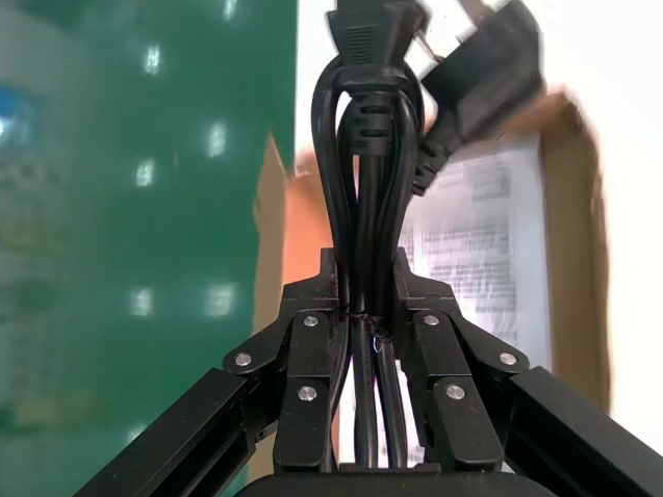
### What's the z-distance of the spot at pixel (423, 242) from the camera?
28.8 cm

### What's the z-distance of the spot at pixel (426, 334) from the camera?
11.3 cm

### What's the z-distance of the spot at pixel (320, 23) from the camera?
34.6 cm

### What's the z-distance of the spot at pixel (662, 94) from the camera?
20.5 cm

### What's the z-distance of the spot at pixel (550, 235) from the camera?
23.5 cm

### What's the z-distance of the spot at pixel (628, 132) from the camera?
21.3 cm

